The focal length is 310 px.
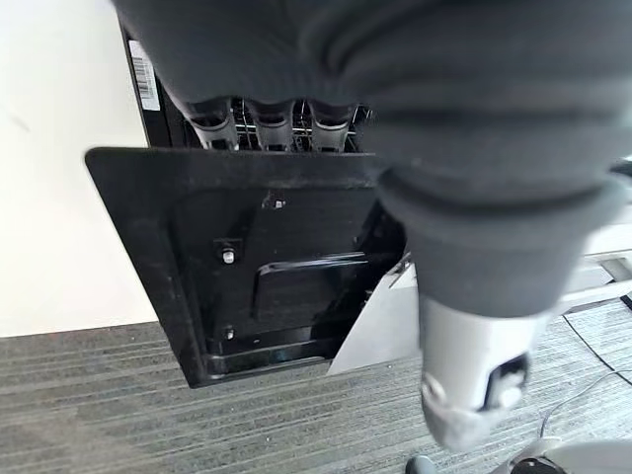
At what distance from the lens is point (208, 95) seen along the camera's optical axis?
8.0cm

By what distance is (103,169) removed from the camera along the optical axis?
93 mm

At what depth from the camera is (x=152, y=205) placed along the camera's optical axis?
0.354ft

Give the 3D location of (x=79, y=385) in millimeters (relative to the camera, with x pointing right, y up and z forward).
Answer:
(-434, -236, 566)

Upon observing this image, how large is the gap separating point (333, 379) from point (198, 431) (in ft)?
0.907

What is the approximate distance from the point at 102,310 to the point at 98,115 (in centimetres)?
43.2

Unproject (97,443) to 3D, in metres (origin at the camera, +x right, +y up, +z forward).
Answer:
(-0.374, -0.319, 0.526)

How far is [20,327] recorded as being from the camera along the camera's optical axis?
59.0 centimetres

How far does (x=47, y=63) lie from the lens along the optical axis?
26.5cm

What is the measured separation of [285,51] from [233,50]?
11mm

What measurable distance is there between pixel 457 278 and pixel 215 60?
0.224 ft

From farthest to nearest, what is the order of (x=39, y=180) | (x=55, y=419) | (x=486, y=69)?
(x=55, y=419) → (x=39, y=180) → (x=486, y=69)

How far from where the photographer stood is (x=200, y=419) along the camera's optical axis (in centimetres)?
58.1

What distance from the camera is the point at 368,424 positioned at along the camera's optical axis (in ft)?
2.113

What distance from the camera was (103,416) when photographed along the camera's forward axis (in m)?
0.549

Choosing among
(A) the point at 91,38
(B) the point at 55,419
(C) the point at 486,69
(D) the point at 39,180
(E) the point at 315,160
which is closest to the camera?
(C) the point at 486,69

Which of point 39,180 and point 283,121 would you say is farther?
point 39,180

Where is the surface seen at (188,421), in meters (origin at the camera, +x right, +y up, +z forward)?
(-0.241, -0.305, 0.574)

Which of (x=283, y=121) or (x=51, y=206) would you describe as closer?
(x=283, y=121)

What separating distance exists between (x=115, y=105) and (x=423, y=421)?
75.6cm

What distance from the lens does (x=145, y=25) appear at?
0.063 meters

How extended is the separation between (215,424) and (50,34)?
0.597 meters

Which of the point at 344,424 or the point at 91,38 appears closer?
the point at 91,38
